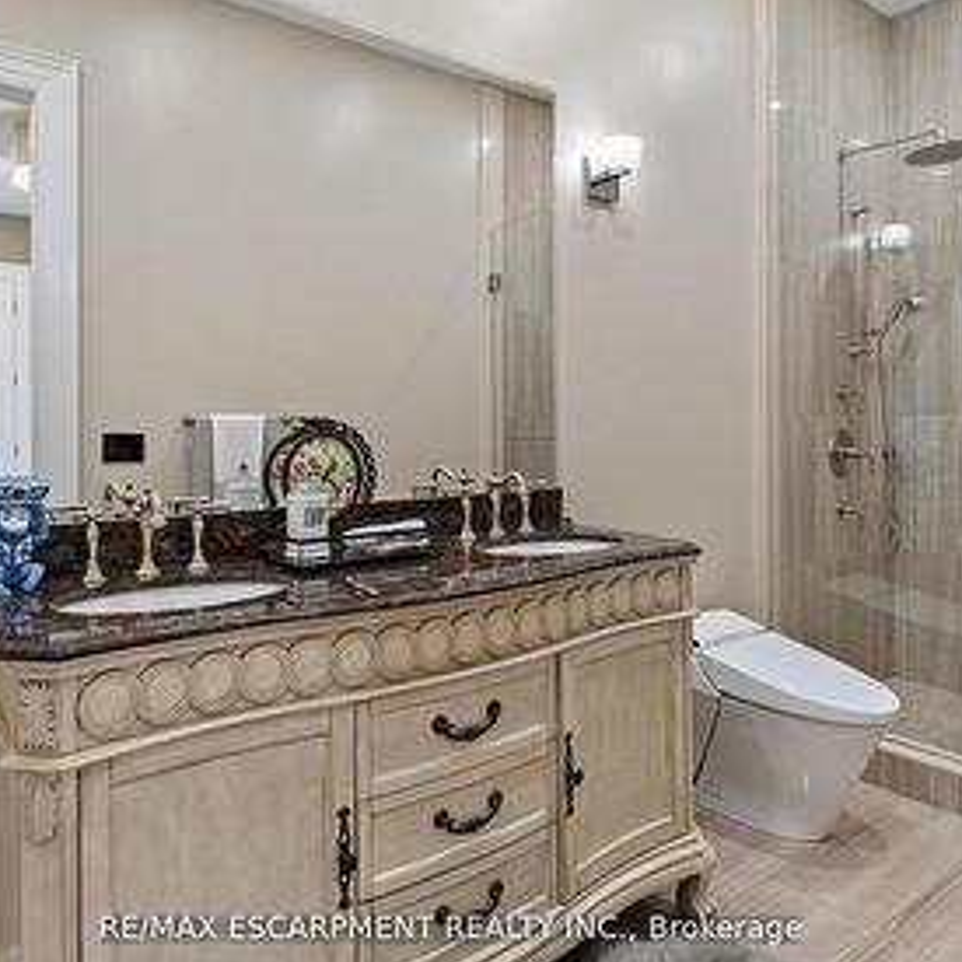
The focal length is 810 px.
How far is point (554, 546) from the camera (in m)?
2.002
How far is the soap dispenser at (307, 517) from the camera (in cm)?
164.8
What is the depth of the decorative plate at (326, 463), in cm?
190.8
